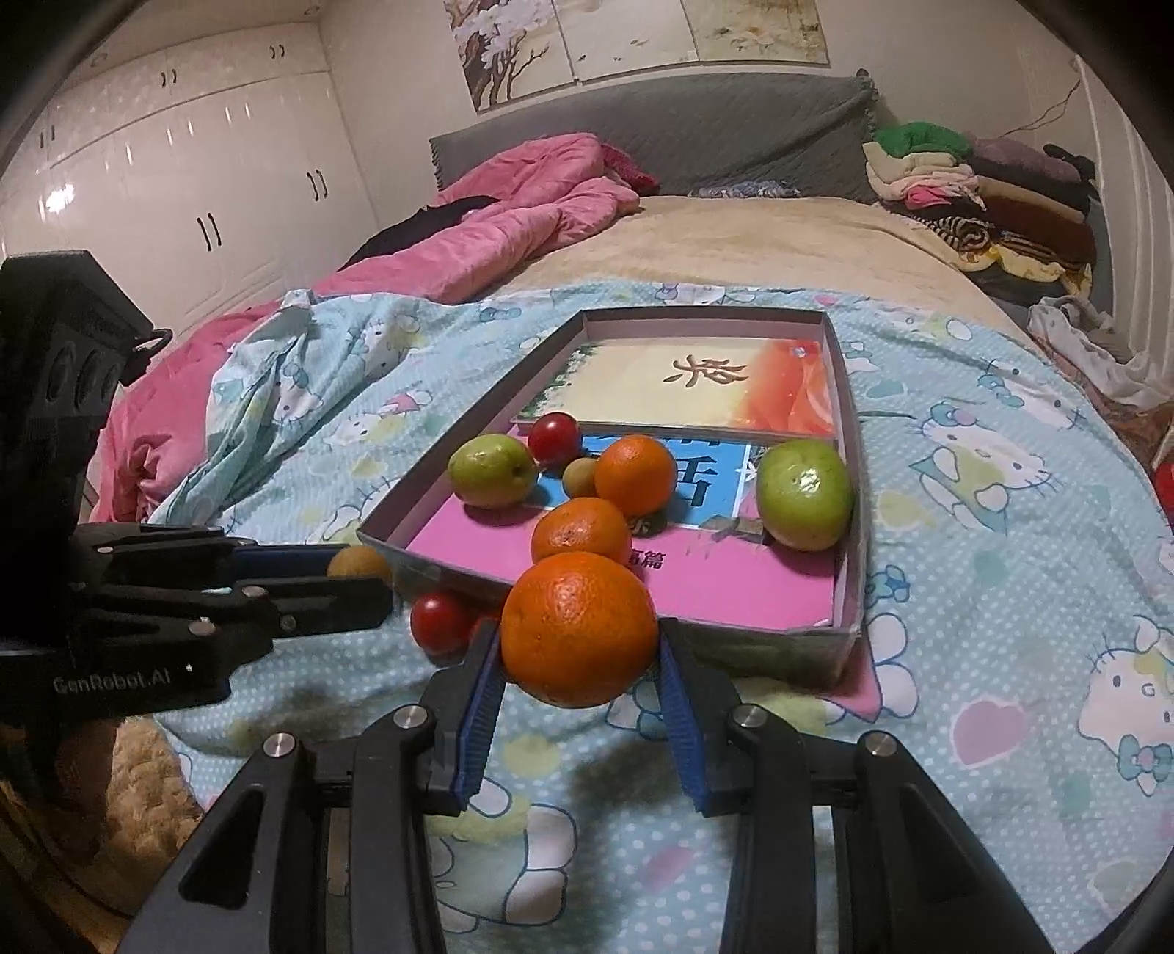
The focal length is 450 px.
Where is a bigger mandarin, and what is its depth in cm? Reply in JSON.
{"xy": [577, 617], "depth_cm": 9.8}
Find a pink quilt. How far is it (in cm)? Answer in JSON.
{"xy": [527, 177], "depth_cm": 139.9}
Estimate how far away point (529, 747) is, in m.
0.15
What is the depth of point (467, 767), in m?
0.07
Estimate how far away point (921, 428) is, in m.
0.22
